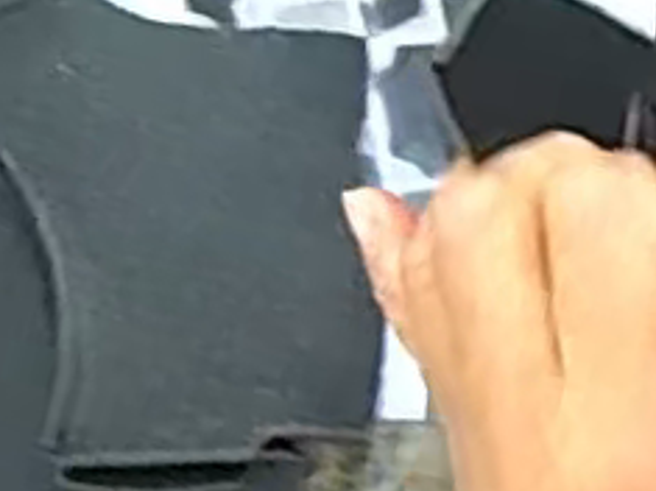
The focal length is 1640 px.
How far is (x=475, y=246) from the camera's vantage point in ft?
0.810

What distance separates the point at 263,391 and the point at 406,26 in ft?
0.464

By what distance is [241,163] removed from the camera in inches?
16.53

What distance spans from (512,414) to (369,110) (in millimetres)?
227

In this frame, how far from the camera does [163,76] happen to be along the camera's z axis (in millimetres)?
430

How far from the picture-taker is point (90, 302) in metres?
0.378

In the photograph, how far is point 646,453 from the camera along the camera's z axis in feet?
0.750

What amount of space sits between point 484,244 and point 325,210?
6.61 inches

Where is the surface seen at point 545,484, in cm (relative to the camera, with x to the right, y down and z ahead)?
(3.1, 3.4, 23.3)

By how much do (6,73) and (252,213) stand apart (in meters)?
0.072

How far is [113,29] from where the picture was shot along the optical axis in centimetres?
43.6

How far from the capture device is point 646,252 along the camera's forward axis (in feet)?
0.771

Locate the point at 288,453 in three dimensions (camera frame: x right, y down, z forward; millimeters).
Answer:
(-8, 45, 358)

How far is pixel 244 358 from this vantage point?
0.370m

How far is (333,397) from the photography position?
14.27 inches

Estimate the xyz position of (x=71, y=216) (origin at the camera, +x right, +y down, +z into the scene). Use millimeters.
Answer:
(-61, -7, 400)

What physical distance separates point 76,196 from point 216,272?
4.0cm
